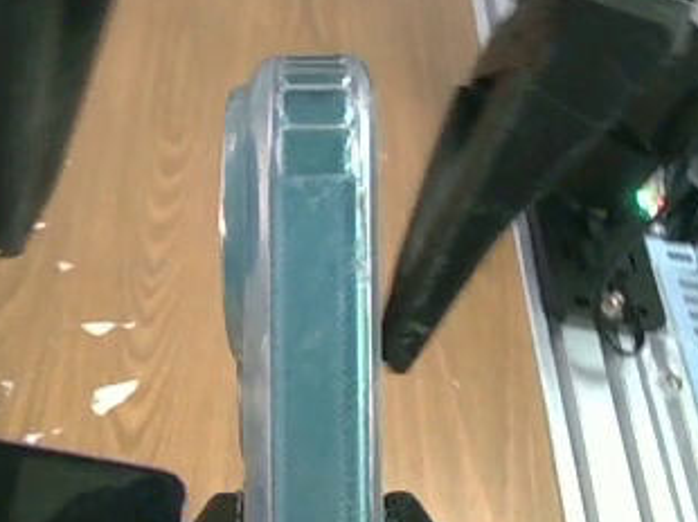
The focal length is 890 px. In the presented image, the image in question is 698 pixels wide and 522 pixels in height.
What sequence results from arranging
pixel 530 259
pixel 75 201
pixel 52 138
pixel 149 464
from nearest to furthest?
pixel 52 138
pixel 149 464
pixel 75 201
pixel 530 259

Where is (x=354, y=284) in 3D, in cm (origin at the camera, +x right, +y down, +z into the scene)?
(0.0, 0.2, 7.7)

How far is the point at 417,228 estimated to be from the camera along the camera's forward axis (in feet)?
0.573

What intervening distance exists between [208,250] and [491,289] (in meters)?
0.154

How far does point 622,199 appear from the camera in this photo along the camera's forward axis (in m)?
0.499

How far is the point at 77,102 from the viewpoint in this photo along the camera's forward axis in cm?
17.6

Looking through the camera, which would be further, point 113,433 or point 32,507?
point 113,433

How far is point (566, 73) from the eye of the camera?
0.139m

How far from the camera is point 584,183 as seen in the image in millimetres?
500

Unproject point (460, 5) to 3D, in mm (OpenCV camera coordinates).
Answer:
(79, -183, 630)

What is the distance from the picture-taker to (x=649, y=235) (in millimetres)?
538

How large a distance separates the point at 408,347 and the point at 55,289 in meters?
0.276

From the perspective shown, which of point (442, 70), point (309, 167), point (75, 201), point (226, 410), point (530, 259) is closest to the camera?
point (309, 167)

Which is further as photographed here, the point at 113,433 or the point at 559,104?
the point at 113,433

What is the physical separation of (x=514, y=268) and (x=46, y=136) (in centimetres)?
36.5

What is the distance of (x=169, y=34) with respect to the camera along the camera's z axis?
1.705 ft

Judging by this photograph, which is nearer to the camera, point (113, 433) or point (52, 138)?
point (52, 138)

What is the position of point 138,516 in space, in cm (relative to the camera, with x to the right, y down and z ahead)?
(-8.2, 9.9, 34.2)

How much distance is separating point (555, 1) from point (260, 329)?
0.091m

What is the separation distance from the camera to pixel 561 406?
1.473 feet

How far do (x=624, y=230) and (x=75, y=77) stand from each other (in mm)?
399

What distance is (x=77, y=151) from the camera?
44.7 cm
